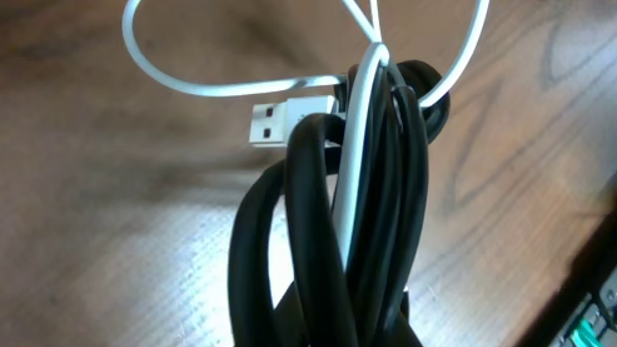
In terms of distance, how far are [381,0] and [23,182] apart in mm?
225

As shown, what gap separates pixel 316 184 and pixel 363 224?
17mm

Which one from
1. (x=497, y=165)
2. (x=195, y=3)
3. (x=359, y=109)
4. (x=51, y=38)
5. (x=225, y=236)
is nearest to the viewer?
(x=359, y=109)

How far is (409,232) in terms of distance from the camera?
0.09 meters

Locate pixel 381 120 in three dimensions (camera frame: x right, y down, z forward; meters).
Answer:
(0.017, -0.013, 0.096)

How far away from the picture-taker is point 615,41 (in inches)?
13.76

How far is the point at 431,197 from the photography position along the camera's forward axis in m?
0.29

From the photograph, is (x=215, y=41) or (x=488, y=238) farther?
(x=488, y=238)

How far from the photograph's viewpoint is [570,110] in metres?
0.34

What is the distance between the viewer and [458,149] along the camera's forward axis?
0.30 m

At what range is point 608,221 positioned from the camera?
0.38 meters

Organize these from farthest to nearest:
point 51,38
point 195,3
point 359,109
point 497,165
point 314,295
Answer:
point 497,165 → point 195,3 → point 51,38 → point 359,109 → point 314,295

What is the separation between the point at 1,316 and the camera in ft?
0.69

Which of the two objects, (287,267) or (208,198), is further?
(287,267)

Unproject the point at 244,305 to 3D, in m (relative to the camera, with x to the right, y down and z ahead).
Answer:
(-0.011, 0.022, 0.071)

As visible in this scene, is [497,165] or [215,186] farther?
[497,165]

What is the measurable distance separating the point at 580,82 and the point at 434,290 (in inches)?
8.84

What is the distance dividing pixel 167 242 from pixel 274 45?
0.13 m

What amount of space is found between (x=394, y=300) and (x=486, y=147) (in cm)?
26.4

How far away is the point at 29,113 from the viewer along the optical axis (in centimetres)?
20.1

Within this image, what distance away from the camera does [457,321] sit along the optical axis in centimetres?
31.9

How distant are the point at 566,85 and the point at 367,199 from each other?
33.3cm

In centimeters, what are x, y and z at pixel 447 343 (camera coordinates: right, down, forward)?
(11.0, 13.5, 31.8)
